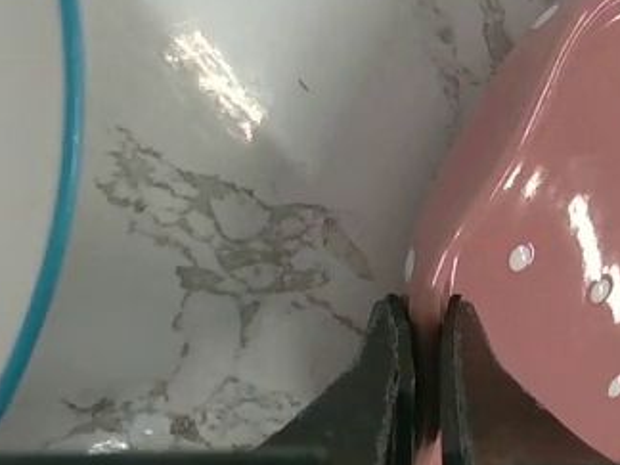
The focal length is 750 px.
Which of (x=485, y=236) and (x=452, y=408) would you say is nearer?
(x=452, y=408)

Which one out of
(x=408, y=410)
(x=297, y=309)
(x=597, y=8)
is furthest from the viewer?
(x=297, y=309)

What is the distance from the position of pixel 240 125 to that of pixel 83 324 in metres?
0.046

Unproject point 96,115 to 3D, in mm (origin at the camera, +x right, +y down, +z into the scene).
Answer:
(-36, -20, 135)

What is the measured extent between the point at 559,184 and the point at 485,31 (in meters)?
0.042

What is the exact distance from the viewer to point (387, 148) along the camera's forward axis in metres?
0.165

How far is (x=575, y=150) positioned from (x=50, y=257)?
105 mm

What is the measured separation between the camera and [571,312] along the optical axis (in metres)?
0.169

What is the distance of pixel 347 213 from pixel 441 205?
0.028m

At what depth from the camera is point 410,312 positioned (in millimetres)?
131

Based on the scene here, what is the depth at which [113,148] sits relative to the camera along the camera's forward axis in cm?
13.7

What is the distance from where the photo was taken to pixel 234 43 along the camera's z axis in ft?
0.472

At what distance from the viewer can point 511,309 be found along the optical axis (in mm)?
160

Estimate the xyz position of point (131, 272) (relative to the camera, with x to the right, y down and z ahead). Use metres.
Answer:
(-0.032, 0.007, 0.143)

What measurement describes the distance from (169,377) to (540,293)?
0.080 metres

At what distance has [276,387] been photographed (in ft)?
0.535

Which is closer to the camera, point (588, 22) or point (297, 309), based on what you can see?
point (588, 22)

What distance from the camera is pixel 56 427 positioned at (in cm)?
14.2

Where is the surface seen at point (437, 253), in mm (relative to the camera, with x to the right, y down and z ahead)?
(23, 4, 133)

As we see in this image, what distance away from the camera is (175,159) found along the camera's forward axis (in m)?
0.143

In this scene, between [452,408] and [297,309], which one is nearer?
[452,408]

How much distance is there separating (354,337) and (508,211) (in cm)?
4.6

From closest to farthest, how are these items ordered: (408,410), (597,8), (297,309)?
(408,410) < (597,8) < (297,309)
